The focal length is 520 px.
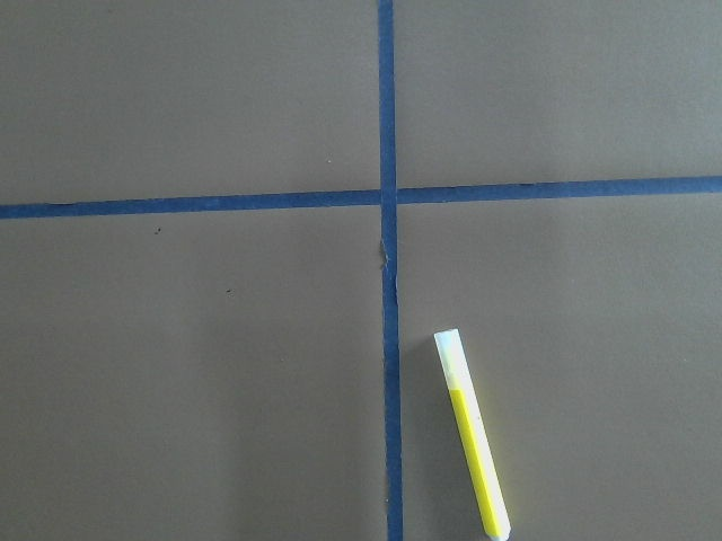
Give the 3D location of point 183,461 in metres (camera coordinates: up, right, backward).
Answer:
(-0.131, -0.121, -0.354)

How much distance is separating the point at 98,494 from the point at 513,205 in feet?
1.12

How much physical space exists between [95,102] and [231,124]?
101 millimetres

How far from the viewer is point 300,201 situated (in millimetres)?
350

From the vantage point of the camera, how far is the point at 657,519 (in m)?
0.32

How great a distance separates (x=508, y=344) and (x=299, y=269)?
0.14 meters

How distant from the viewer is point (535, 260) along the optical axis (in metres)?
0.34

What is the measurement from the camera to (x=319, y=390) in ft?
1.14

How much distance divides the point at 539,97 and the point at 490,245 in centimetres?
10.1

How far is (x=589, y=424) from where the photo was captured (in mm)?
329

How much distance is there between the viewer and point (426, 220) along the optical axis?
1.123 feet

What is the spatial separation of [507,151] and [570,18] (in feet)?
0.31

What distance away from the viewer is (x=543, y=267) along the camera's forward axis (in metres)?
0.34

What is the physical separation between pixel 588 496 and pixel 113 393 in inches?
12.63

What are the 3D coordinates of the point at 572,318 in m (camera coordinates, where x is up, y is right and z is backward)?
(-0.032, 0.134, -0.332)

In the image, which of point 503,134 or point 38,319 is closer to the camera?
point 503,134

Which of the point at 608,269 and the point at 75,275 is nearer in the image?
the point at 608,269

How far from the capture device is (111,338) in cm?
36.1

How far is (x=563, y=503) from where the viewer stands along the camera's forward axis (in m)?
0.33

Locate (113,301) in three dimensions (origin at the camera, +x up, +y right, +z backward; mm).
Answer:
(-23, -173, -361)
